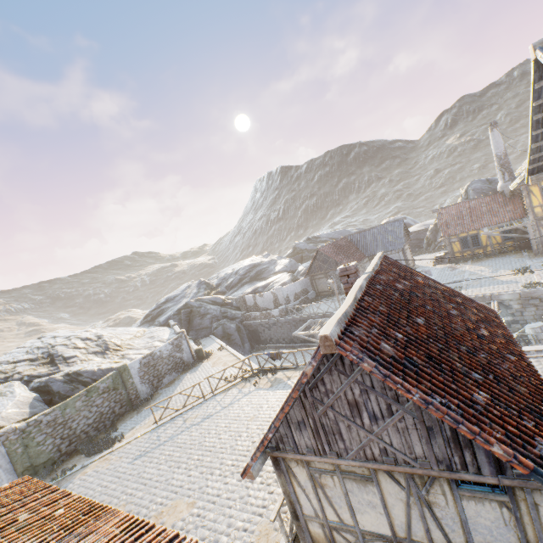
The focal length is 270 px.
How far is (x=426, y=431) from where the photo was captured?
4609 millimetres

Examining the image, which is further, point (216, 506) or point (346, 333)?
point (216, 506)

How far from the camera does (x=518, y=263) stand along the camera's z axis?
2211 centimetres

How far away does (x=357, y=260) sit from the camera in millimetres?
31203

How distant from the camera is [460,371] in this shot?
498 cm

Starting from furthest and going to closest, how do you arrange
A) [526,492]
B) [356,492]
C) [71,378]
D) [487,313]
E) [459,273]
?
[459,273]
[71,378]
[487,313]
[356,492]
[526,492]

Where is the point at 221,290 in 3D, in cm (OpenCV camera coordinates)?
(-792, 299, 4259)

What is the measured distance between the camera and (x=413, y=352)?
494cm

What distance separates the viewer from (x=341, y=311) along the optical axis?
17.2 ft

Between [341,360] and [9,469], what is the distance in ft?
62.4

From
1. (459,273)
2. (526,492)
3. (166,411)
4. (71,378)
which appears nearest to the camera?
(526,492)

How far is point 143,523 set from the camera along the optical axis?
18.3 feet

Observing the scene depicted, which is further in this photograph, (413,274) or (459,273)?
(459,273)

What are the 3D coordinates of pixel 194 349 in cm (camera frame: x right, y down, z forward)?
(-707, 714, 2498)

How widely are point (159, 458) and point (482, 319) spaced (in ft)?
47.9

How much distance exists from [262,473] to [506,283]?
20.2 m

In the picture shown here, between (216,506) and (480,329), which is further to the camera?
(216,506)

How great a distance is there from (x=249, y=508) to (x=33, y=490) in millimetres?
6380

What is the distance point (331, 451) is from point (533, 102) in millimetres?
9659

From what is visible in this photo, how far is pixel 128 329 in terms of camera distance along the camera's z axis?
35625 mm

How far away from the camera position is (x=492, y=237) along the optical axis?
26.4 m

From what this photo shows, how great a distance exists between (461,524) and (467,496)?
0.69 m

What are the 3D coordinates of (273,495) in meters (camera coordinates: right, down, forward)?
(0.07, 7.33, 8.91)
